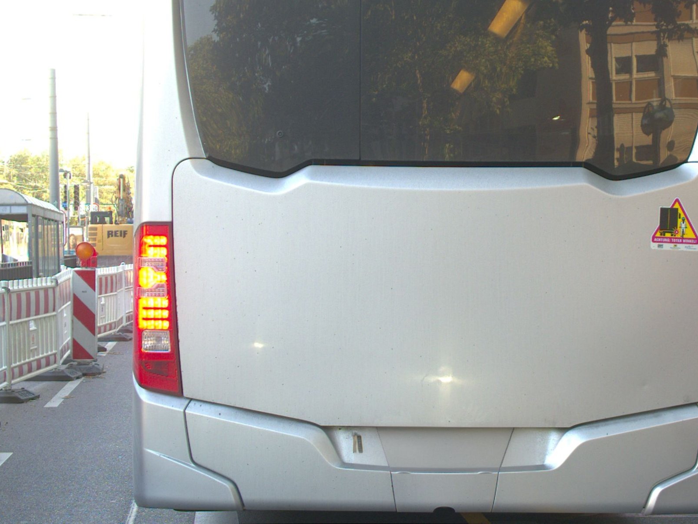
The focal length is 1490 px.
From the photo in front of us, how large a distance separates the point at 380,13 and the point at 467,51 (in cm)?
37

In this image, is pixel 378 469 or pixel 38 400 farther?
pixel 38 400

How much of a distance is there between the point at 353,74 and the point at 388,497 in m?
1.64

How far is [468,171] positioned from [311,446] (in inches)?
48.3

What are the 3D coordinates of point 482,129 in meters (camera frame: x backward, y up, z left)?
(-5.86, 0.52, -0.52)

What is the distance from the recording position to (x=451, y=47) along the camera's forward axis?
19.1 ft

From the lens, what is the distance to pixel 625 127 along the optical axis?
5.85 metres

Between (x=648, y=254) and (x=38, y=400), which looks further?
(x=38, y=400)

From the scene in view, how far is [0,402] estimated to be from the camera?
1383 centimetres

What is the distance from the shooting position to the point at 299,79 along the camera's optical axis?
5786mm

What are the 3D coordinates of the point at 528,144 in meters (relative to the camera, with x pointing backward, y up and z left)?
(-5.82, 0.45, -0.70)

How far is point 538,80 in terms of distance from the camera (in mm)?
5830

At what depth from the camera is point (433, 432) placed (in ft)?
19.2

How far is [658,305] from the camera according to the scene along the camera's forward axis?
5834 millimetres

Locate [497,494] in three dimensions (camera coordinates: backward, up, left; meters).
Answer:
(-5.82, -0.90, -0.58)

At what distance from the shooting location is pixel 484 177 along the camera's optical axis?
5861 mm

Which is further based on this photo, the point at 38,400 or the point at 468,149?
the point at 38,400

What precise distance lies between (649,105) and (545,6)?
0.56 metres

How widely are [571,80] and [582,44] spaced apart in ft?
0.50

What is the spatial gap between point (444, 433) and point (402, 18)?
1.62m

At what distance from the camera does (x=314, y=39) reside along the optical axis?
5800mm
